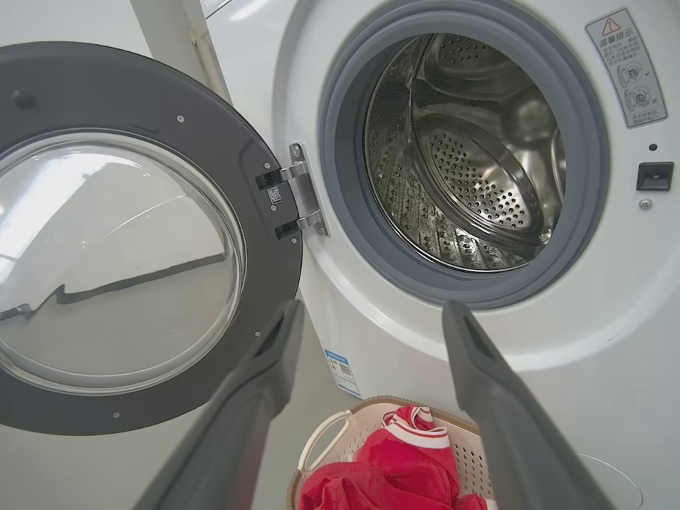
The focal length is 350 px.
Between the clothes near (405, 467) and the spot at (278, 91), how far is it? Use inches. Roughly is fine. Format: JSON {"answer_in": 20}
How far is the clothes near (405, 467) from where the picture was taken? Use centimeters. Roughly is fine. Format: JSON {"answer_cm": 43}
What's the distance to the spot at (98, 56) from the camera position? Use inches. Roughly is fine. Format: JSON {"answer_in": 14}
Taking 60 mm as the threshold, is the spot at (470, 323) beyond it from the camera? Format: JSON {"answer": true}
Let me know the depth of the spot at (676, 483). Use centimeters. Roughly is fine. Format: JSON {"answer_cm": 32}
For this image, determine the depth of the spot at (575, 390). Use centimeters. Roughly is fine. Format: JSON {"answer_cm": 35}
